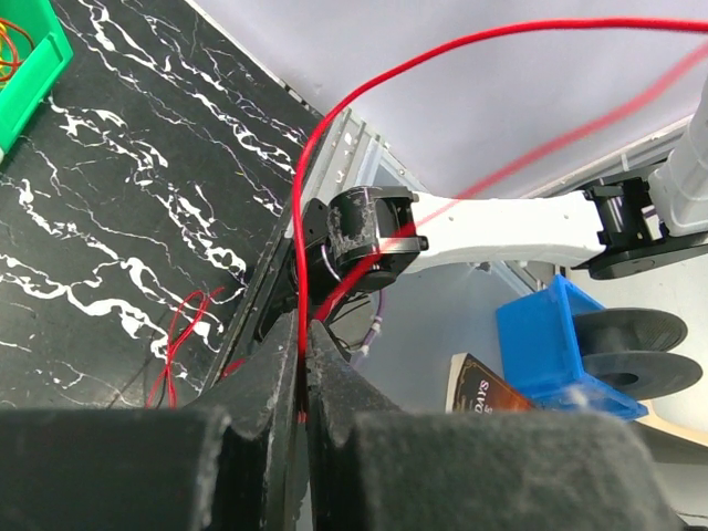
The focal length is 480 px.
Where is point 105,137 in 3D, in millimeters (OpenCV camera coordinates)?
(-226, -116, 414)

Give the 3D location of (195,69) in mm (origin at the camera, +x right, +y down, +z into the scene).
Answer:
(-178, -220, 520)

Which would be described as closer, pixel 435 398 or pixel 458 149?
pixel 435 398

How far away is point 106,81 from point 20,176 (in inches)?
5.44

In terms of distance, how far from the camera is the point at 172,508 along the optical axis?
0.030m

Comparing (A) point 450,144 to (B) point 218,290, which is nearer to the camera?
(B) point 218,290

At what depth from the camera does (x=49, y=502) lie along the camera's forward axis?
0.028 m

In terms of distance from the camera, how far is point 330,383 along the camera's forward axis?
92 mm

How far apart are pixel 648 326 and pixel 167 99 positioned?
0.688 meters

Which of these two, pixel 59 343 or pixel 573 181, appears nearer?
pixel 59 343

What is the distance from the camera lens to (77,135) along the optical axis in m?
0.396

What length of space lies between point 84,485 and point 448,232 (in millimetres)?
419

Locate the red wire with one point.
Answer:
(299, 254)

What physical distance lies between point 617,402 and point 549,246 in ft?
1.235

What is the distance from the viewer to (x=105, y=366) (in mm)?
346

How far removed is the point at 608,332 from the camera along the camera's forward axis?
68.9 cm

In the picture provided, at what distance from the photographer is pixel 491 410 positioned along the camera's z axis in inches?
25.56

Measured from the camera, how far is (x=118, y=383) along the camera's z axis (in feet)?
1.146
